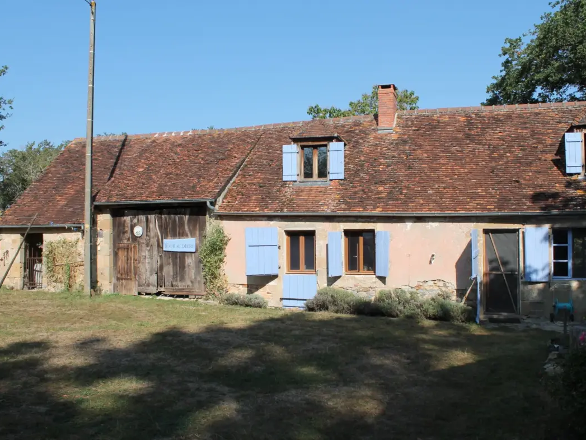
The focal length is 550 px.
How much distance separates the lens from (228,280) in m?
15.7

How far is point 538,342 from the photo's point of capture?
397 inches

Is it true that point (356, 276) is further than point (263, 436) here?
Yes

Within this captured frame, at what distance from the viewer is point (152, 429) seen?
18.7ft

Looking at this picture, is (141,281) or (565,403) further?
(141,281)

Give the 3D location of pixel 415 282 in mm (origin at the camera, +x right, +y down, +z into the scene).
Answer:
(3078, 1559, 13771)

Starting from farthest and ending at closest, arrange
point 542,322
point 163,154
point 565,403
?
point 163,154 > point 542,322 > point 565,403

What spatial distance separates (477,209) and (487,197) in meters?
0.55

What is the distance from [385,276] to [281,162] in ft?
16.2

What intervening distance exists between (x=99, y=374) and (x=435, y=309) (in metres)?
7.80

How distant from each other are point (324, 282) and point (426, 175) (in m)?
3.92

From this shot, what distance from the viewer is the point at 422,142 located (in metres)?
15.8

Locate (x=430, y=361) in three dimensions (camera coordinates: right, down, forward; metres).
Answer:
(2.16, 2.23, 8.65)

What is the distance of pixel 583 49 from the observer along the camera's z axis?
65.2ft

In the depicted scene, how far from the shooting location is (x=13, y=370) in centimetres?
796

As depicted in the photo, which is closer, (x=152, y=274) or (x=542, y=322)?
(x=542, y=322)

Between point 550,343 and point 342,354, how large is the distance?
365cm

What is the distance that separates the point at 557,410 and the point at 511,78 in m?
19.3

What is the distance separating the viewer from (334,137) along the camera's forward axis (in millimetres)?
15398

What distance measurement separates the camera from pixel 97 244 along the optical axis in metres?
17.0

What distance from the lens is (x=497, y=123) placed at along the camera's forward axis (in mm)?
15717

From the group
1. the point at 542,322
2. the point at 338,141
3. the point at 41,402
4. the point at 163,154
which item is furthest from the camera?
the point at 163,154

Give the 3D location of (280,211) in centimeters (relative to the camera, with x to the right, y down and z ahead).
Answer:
(-33, -24, 1482)
